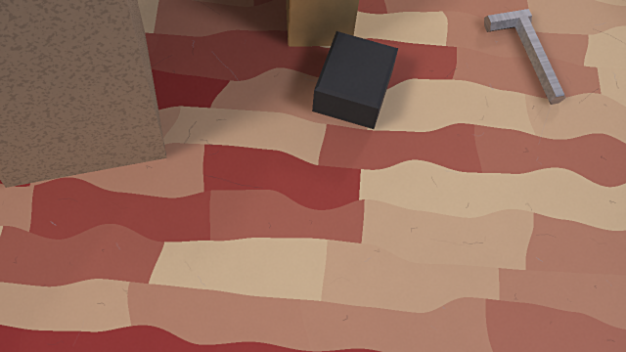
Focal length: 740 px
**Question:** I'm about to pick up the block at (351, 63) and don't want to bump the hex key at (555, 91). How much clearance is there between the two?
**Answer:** About 5 cm

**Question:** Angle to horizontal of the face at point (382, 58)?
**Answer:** About 0°

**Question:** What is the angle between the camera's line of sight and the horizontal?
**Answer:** About 62°

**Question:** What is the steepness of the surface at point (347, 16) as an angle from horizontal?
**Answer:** About 90°

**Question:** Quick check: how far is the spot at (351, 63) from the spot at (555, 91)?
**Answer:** About 8 cm

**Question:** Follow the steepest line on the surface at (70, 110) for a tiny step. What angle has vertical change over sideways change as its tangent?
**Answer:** About 90°

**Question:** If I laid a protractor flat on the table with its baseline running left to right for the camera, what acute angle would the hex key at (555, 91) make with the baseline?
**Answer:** About 76°

